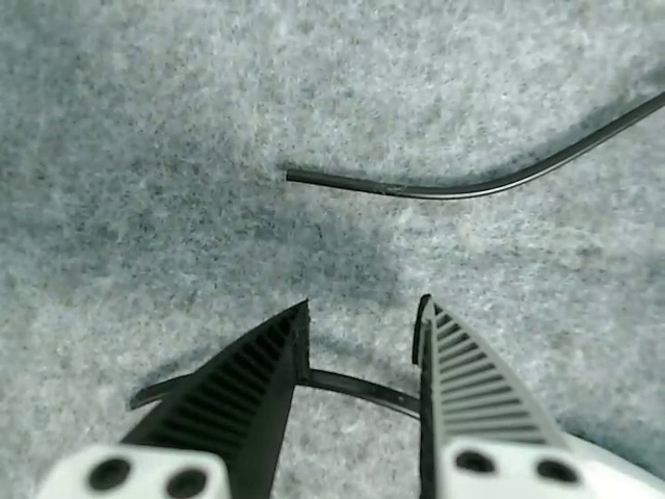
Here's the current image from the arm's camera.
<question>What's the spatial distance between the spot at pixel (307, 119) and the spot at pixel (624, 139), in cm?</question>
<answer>Straight line: 8.7 cm.</answer>
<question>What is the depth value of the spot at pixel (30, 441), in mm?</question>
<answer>Looks like 145 mm.</answer>
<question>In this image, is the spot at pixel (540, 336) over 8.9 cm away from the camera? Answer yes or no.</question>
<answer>Yes</answer>
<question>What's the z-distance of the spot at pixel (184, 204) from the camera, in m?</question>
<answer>0.133 m.</answer>
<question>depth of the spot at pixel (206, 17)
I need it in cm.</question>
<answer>Its depth is about 12.5 cm.</answer>
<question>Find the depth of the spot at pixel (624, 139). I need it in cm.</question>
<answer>That's 12.8 cm.</answer>
